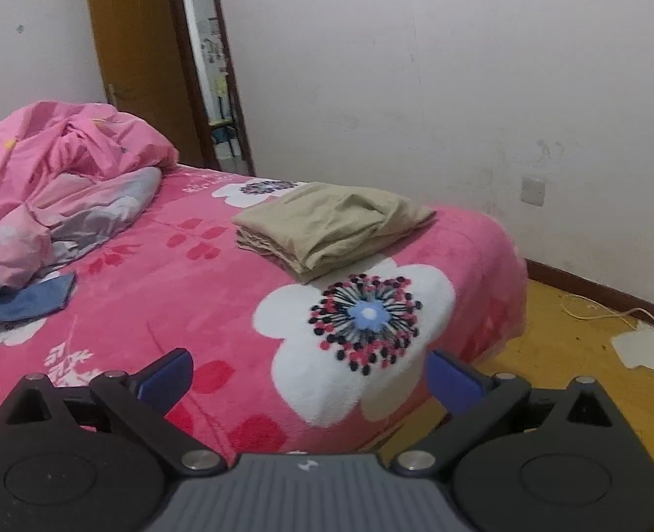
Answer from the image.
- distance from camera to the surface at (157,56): 2178 millimetres
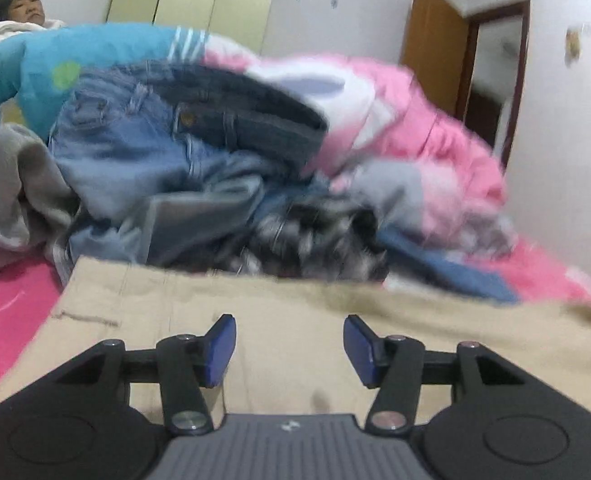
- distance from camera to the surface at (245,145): 404 millimetres
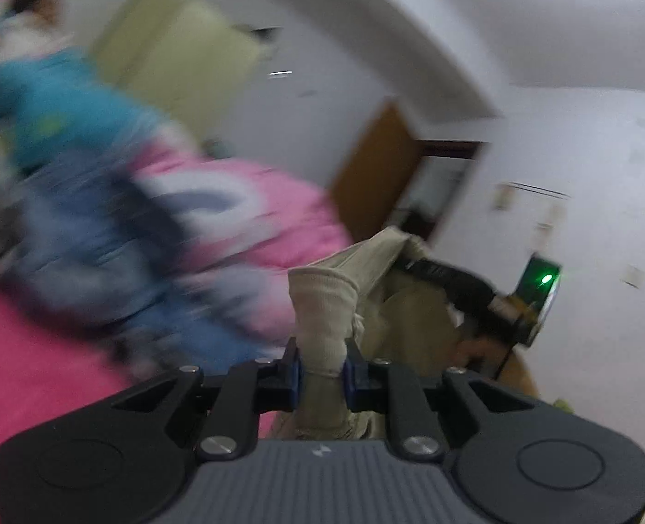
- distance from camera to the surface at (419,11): 2005 millimetres
